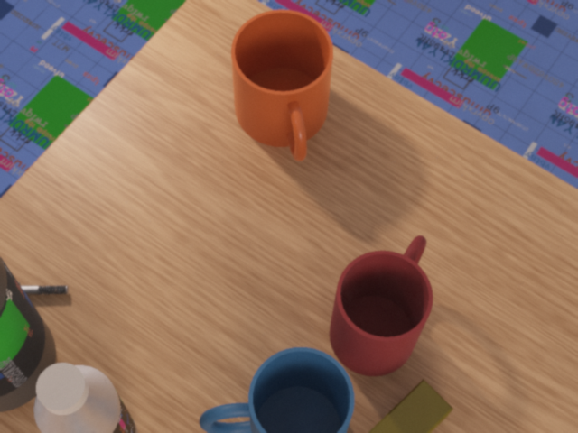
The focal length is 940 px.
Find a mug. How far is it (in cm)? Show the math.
Pixel: (282, 66)
Edges: (282, 10), (282, 146)
Apparent span = 146 - 10 = 136 px
Physical span: about 11.9 cm
Distance from the camera = focal length * physical span / apparent span = 940 * 11.9 / 136 = 82.2 cm
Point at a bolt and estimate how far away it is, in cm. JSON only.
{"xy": [45, 290], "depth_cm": 77.0}
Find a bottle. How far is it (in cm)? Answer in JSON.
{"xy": [79, 402], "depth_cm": 58.3}
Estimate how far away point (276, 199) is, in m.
0.819
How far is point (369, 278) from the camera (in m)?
0.741
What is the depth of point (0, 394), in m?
0.698
